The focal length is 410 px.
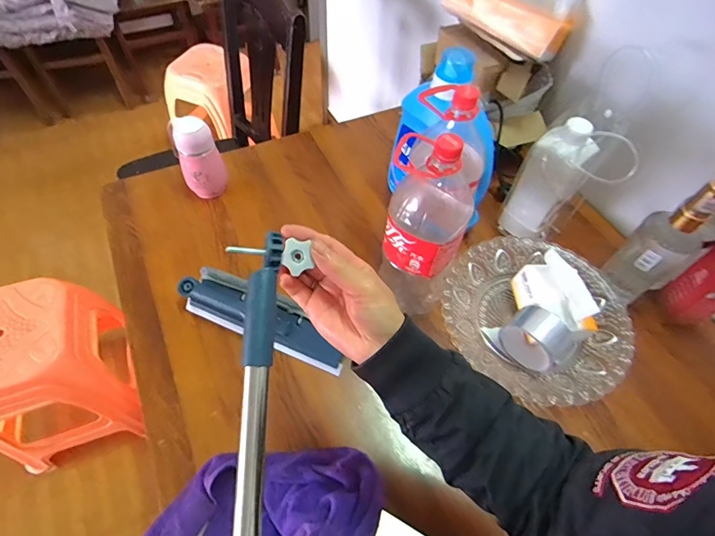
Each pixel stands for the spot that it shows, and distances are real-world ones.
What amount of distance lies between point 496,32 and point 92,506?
1603 millimetres

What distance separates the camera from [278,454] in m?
0.544

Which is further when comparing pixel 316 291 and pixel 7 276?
pixel 7 276

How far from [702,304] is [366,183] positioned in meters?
0.616

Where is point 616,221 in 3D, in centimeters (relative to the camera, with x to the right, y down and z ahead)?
(51.3, -9.2, 80.7)

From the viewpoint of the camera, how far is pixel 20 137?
205.5 cm

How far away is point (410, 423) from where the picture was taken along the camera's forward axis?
1.111 ft

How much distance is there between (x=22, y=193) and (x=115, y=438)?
134.9 cm

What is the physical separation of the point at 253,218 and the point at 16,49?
1.881 metres

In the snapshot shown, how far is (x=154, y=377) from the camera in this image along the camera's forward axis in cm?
61.4

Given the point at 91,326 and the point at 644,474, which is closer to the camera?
the point at 644,474

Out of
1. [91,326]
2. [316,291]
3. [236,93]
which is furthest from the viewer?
[236,93]

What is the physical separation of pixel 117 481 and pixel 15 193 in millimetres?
1489

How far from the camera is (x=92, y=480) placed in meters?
1.223

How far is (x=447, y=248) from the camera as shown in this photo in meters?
0.509

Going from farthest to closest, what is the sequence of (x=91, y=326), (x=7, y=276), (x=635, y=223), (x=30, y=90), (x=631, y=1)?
(x=30, y=90) > (x=7, y=276) > (x=91, y=326) > (x=635, y=223) > (x=631, y=1)

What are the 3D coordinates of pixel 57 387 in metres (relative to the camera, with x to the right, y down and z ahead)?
(-0.692, 0.276, 0.941)

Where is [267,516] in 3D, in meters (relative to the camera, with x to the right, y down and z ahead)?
(-0.112, 0.311, 0.510)

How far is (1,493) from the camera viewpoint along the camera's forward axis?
1192mm

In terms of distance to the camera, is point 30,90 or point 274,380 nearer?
point 274,380

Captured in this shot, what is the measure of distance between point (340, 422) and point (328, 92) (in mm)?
1790

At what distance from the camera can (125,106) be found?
2.290 metres

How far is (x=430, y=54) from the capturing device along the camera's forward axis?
35.36 inches
